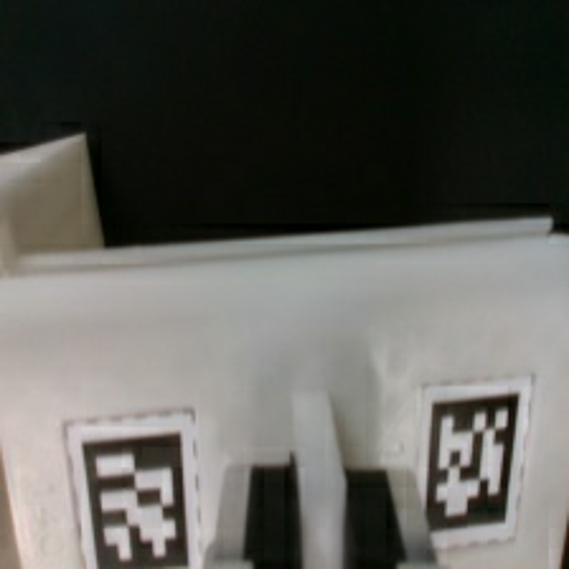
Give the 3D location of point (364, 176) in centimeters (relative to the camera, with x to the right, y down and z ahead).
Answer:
(2.6, -2.0, 13.8)

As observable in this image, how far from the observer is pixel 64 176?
12.0 centimetres

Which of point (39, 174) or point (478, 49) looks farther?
point (478, 49)

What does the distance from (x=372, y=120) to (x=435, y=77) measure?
0.022 meters

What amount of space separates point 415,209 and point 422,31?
0.033 m

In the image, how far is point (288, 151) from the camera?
0.133 m

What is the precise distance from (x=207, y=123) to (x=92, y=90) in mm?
35

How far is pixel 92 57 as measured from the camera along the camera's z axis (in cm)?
12.3

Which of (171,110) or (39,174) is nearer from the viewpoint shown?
(39,174)

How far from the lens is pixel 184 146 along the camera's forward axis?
0.130 meters

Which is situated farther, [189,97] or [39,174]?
[189,97]

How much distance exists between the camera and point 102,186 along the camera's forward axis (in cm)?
13.0

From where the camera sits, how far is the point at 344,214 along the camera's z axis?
13.9 cm

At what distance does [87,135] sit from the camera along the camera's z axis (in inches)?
4.99

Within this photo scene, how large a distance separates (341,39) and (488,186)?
0.199 ft

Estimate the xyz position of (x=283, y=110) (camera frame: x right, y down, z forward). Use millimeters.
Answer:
(-2, -31, 131)

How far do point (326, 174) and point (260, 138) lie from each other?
0.076ft

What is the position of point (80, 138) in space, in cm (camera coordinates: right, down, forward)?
(-6.4, -2.5, 12.4)

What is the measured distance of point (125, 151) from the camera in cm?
12.9

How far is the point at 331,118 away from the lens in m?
0.133
